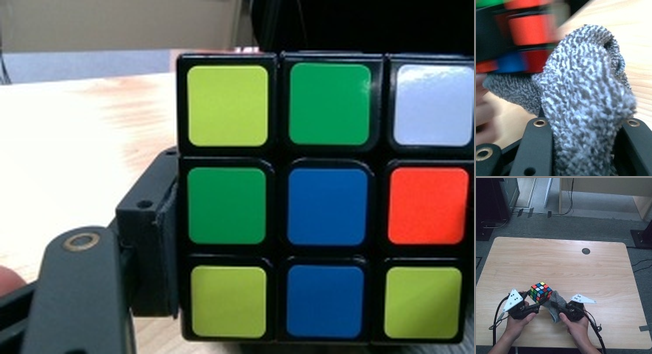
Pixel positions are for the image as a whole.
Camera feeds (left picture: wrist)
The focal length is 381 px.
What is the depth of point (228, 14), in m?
1.949
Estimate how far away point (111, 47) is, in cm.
161.4
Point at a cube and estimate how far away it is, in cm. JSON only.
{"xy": [326, 199], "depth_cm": 8.3}
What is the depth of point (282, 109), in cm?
8.1
